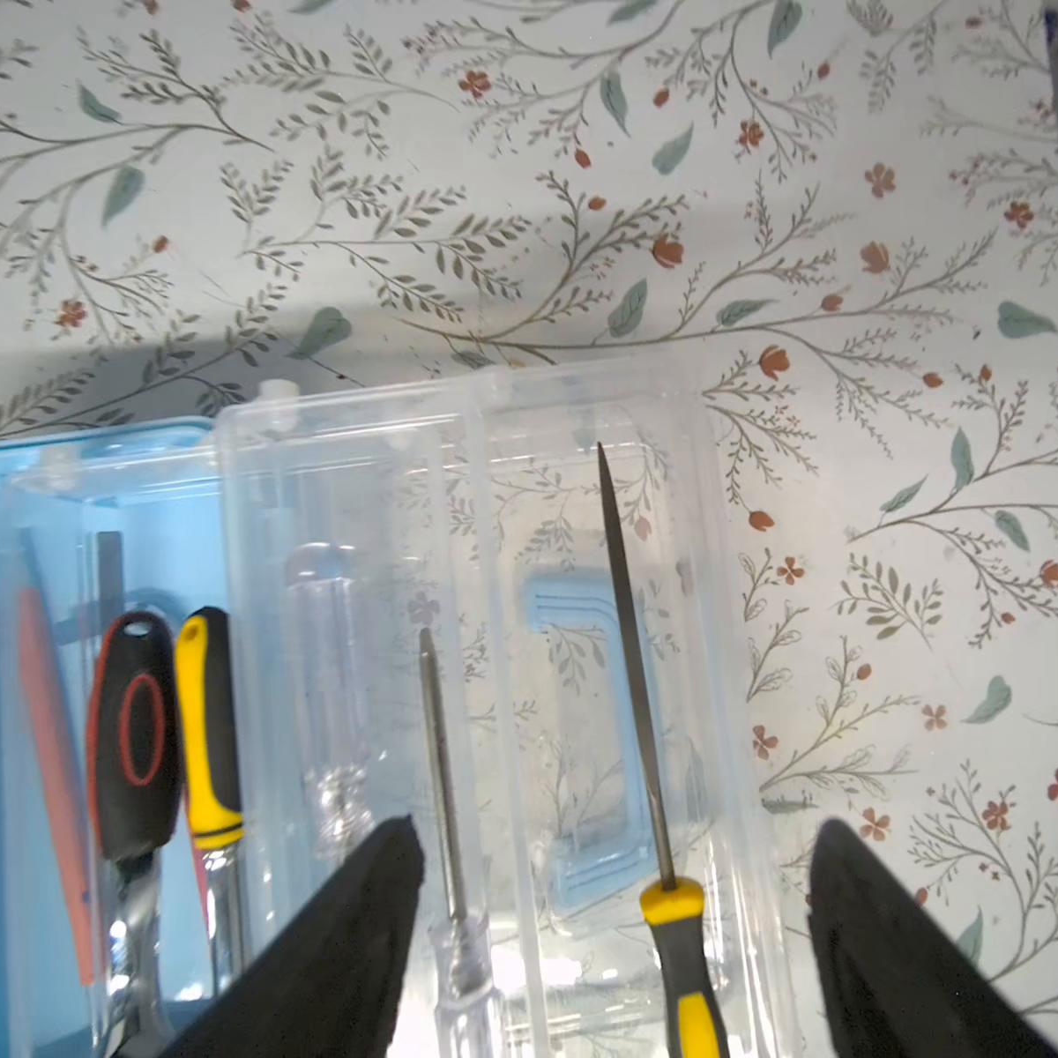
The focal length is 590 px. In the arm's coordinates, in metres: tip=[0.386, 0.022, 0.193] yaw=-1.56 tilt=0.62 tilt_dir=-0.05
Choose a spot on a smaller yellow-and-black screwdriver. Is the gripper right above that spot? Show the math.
Smaller yellow-and-black screwdriver: pixel (673, 905)
Where the gripper would land: (594, 697)
Error right in the picture: about 0.019 m
Error up in the picture: about -0.034 m
Picture right, in the arm's axes = (cos(yaw), sin(yaw)) = (cos(-1.56), sin(-1.56)) = (0.011, -1.000)
Picture up, in the arm's axes = (-sin(yaw), cos(yaw)) = (1.000, 0.011)
Move = error right * picture right + error up * picture up = 0.019 * (0.011, -1.000) + (-0.034) * (1.000, 0.011) = (-0.034, -0.019) m
New position = tip + move = (0.386, 0.022) + (-0.034, -0.019) = (0.352, 0.003) m
Distance to move = sqrt((-0.034)^2 + (-0.019)^2) = 0.039 m
Lined up (within 0.02 m)? 0.039 >= 0.02, so no
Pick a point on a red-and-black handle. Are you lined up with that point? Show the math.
Red-and-black handle: pixel (131, 707)
Where the gripper would land: (594, 697)
Error right in the picture: about -0.141 m
Error up in the picture: about 0.011 m
Picture right, in the arm's axes = (cos(yaw), sin(yaw)) = (cos(-1.56), sin(-1.56)) = (0.011, -1.000)
Picture up, in the arm's axes = (-sin(yaw), cos(yaw)) = (1.000, 0.011)
Move = error right * picture right + error up * picture up = -0.141 * (0.011, -1.000) + 0.011 * (1.000, 0.011) = (0.009, 0.141) m
New position = tip + move = (0.386, 0.022) + (0.009, 0.141) = (0.395, 0.163) m
Distance to move = sqrt(0.009^2 + 0.141^2) = 0.141 m
Lined up (within 0.02 m)? 0.141 >= 0.02, so no
